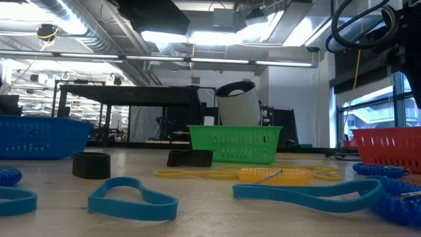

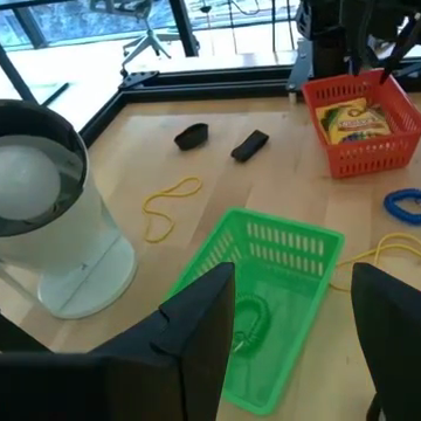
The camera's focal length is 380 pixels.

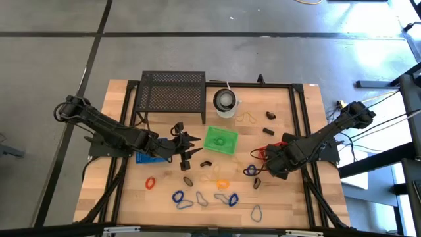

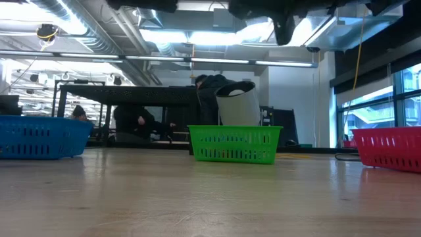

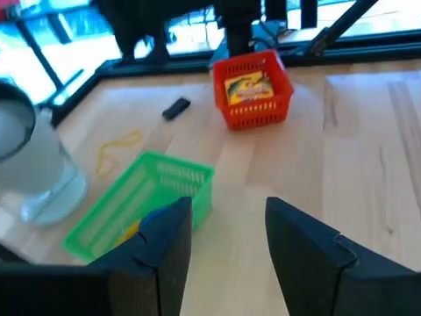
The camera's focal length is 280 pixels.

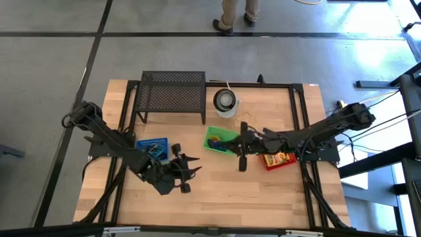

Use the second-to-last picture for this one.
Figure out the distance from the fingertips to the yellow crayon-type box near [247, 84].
About 16.7 inches from the yellow crayon-type box near [247, 84].
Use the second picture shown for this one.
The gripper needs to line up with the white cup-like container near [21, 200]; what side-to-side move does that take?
Looks like 7.3 inches left.
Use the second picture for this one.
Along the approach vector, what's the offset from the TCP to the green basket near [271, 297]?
About 8.0 inches.
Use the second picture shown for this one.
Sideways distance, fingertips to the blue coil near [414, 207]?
My estimate is 6.0 inches right.
